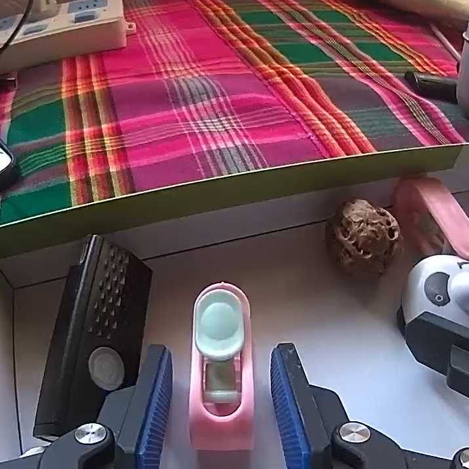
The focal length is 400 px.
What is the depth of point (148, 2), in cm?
33.9
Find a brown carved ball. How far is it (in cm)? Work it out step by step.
Pixel: (363, 237)
Opposite edges: (332, 215), (392, 262)
Size in pixels = √((392 − 332)² + (262 − 215)²) = 76 px
Physical size ≈ 2.8 cm
Depth = focal length × physical size ÷ size in pixels = 400 × 2.8 ÷ 76 = 14.7 cm
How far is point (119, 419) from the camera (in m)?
0.086
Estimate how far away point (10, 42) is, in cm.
23.9
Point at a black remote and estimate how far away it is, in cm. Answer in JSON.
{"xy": [92, 333], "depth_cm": 11.0}
